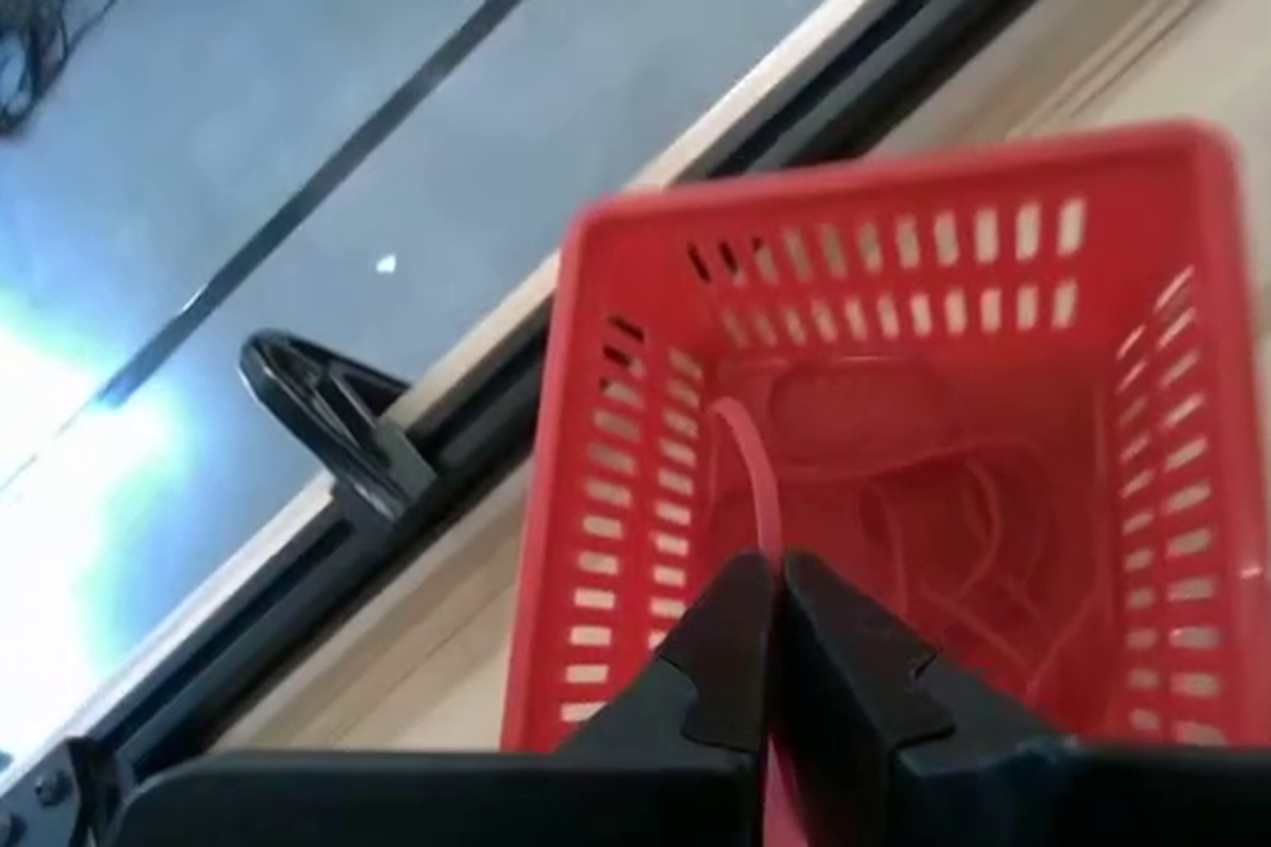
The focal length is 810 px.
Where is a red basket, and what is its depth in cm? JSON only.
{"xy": [960, 313], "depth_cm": 16.9}
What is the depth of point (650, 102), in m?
1.351
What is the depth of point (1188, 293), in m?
0.119
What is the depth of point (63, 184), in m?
1.996
